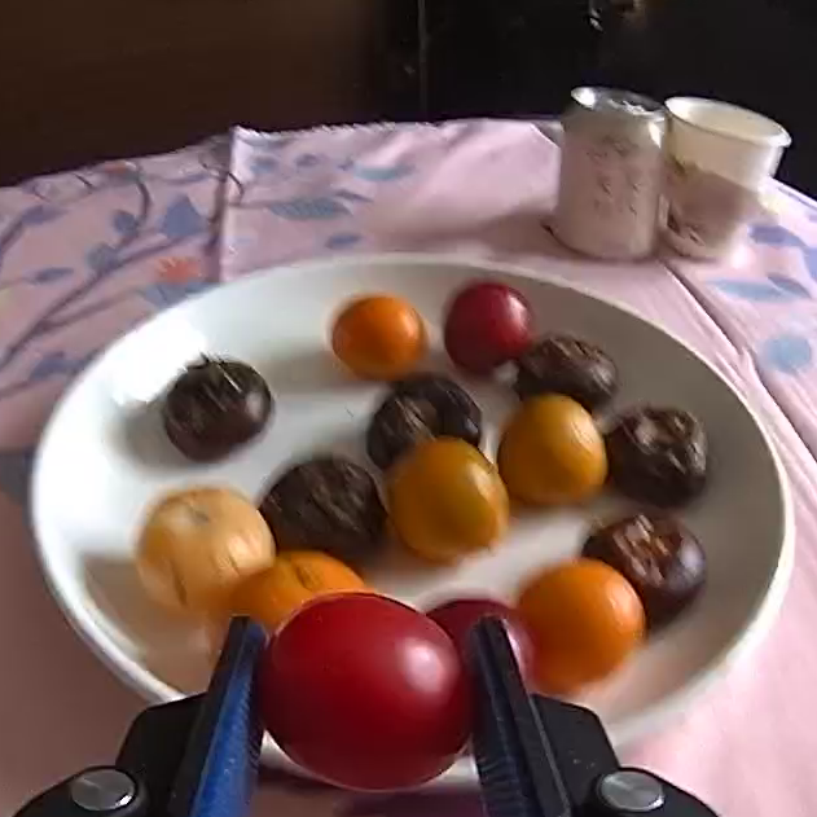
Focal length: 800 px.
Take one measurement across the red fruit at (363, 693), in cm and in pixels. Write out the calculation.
True size ≈ 2.8 cm
Edges: (363, 593), (363, 789)
Size in pixels = 789 − 593 = 196 px
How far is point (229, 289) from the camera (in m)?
0.340
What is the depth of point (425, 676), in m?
0.107
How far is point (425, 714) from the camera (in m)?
0.105
